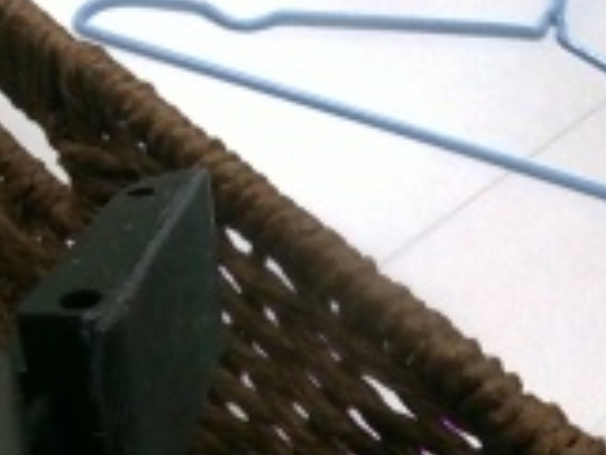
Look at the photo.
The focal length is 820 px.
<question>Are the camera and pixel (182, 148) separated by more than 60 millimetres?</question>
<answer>Yes</answer>
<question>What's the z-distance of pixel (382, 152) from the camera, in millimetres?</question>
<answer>331 millimetres</answer>
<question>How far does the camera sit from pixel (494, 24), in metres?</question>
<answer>0.401 metres</answer>
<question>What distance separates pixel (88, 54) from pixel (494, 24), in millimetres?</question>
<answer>273 millimetres</answer>
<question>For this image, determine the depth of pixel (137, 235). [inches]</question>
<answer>3.8 inches</answer>
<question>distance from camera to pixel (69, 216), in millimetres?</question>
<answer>205 millimetres</answer>
